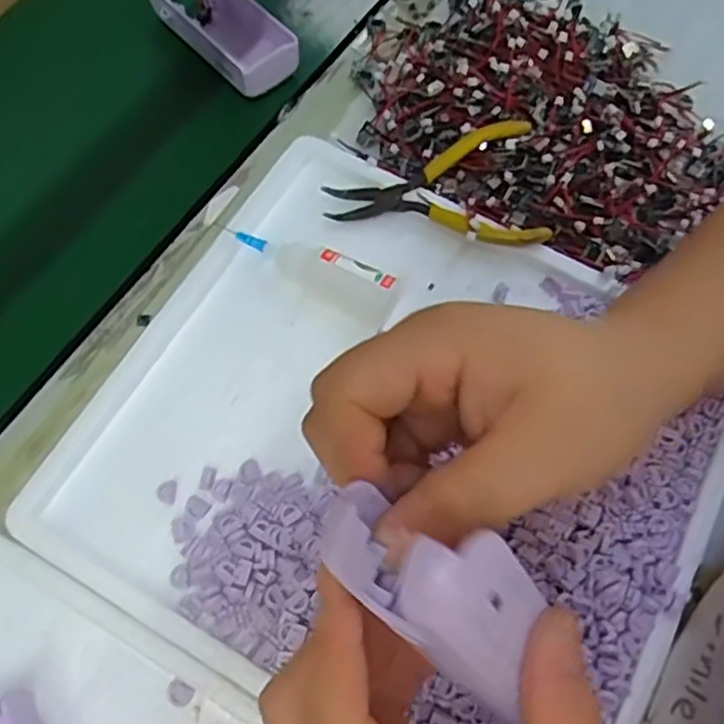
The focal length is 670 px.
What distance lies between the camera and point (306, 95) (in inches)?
16.78

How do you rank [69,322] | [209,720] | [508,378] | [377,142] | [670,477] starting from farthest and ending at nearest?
[69,322]
[377,142]
[670,477]
[209,720]
[508,378]

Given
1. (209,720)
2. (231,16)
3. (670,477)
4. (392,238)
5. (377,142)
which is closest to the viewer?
(209,720)

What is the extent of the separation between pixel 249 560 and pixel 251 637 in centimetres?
3.1

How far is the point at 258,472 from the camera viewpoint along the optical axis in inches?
12.15

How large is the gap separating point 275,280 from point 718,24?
36.6 centimetres

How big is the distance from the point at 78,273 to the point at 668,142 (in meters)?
0.495

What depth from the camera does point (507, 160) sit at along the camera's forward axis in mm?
370

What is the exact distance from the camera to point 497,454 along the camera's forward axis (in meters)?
0.179

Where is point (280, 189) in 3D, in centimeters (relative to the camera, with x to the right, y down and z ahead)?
(-4.4, -9.4, 36.4)

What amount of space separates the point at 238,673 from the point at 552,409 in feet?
0.580

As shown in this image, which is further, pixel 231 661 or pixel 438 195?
pixel 438 195

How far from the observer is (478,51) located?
390 mm

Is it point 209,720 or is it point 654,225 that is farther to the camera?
point 654,225

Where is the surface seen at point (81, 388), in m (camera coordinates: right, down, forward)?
(-0.143, 0.013, 0.342)

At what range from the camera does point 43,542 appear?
29.3 centimetres

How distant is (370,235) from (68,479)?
0.626 feet

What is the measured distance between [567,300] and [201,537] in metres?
0.216

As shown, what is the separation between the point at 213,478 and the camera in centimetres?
31.0

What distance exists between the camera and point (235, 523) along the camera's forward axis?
0.299 m

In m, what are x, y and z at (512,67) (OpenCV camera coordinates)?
(0.084, -0.165, 0.376)

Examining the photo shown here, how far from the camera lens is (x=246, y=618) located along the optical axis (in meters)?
0.284

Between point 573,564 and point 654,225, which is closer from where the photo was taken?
point 573,564
